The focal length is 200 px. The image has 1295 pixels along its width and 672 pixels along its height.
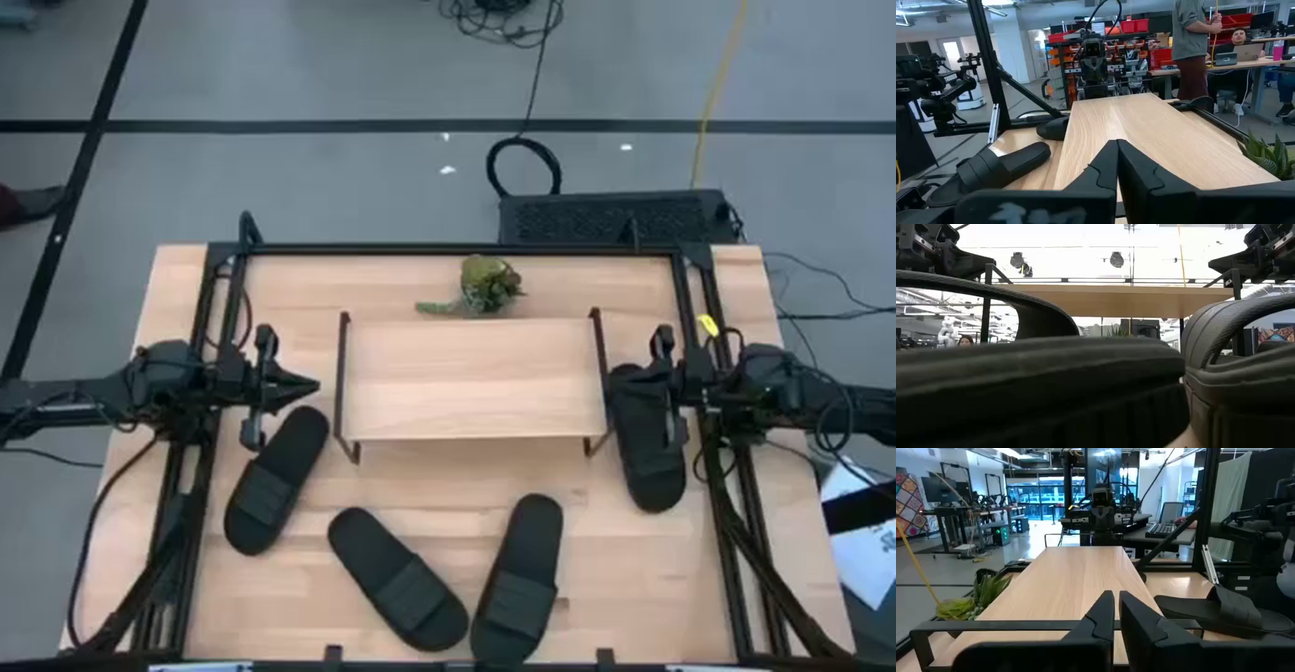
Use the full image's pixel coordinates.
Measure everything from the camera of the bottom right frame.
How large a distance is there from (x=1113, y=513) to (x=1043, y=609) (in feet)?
1.299

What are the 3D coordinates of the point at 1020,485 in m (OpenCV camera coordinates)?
(-1.770, -1.766, 4.625)

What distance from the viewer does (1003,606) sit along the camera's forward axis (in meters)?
0.237

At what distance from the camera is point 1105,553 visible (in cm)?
44.6

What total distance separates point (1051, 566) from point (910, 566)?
4137 millimetres

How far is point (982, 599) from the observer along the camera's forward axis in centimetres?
38.8

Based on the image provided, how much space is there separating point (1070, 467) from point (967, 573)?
257.3cm

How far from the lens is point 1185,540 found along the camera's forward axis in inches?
37.26

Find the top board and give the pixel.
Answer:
[1117,604]

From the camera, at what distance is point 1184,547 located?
1025 mm

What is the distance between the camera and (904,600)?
2234 millimetres

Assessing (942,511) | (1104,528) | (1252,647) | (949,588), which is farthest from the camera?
(942,511)

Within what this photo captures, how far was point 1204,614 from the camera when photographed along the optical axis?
0.434 metres

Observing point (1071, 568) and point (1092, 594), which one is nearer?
point (1092, 594)

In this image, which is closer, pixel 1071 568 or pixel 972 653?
pixel 972 653

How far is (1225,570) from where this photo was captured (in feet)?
2.478

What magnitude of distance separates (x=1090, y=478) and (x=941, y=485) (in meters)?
3.785

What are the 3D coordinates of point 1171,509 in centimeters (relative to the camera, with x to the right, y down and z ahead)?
(139.1, -98.7, 374.7)
